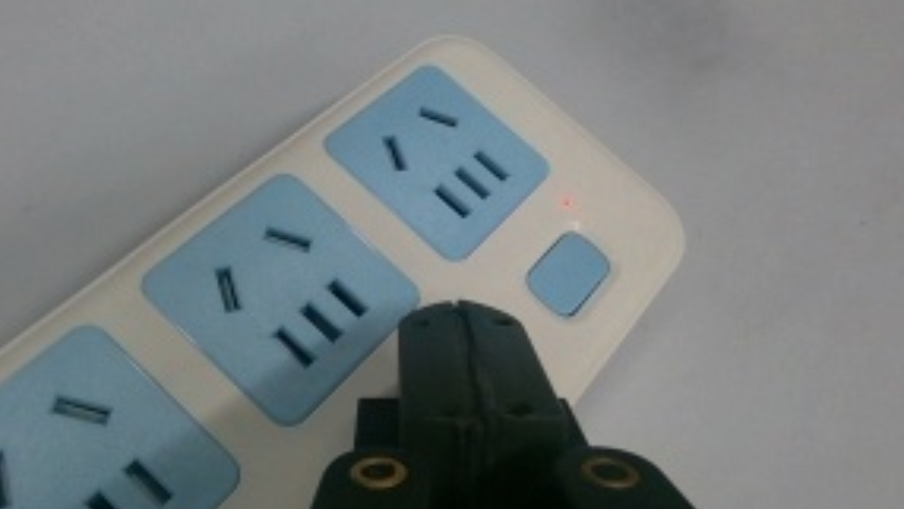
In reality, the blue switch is 11 millimeters wide.
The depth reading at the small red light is 134 millimeters.
